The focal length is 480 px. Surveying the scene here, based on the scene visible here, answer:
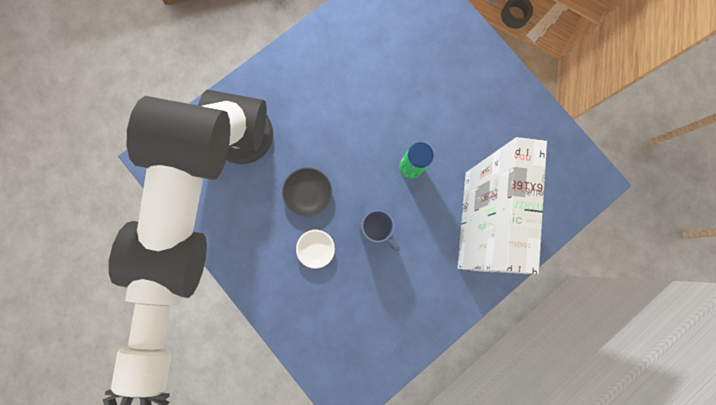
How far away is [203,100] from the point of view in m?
0.934

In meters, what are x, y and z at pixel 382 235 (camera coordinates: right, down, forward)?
(0.054, 0.074, 1.071)

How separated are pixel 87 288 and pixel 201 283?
0.402m

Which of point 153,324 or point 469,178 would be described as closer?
point 153,324

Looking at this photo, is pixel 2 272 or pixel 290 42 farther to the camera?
pixel 2 272

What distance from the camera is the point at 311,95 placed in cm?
110.8

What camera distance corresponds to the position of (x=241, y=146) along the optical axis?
38.16 inches

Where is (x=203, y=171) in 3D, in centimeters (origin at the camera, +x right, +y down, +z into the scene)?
(-22.1, -4.4, 68.9)

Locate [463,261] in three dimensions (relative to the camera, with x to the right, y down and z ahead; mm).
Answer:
(227, 126, 1027)

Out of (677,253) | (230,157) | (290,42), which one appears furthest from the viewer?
(677,253)

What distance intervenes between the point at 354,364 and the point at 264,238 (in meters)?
0.336

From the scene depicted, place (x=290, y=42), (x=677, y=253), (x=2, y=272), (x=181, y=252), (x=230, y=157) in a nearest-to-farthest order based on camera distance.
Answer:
(x=181, y=252) < (x=230, y=157) < (x=290, y=42) < (x=2, y=272) < (x=677, y=253)

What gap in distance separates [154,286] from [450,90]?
76.6 cm

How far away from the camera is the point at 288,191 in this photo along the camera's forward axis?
1066 mm

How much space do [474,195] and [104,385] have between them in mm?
1469

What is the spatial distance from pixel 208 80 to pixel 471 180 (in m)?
1.213

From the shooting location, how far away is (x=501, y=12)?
190.4cm

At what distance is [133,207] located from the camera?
1.761 m

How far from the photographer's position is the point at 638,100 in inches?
75.10

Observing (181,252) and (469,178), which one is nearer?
(181,252)

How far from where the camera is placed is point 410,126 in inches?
43.72

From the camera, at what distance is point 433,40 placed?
114.0 centimetres

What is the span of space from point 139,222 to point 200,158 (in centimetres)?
16.1
